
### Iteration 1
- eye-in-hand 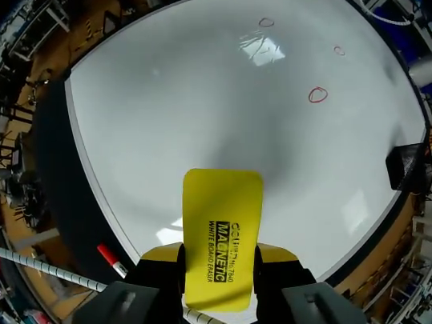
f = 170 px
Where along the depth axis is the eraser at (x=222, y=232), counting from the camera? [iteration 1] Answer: Approx. 3.8 inches.
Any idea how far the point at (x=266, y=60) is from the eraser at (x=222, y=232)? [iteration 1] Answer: Approx. 9.3 inches.

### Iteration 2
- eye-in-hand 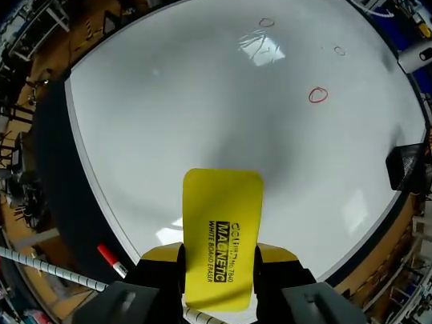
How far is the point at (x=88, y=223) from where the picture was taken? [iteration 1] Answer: Approx. 7.8 inches.
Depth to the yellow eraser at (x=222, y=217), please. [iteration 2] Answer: Approx. 3.8 inches.
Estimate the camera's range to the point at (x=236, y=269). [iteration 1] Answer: Approx. 3.7 inches.
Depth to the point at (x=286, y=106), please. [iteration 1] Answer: Approx. 8.1 inches.
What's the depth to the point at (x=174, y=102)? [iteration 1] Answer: Approx. 8.1 inches.
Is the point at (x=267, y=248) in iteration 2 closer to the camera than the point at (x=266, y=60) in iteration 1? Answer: Yes.
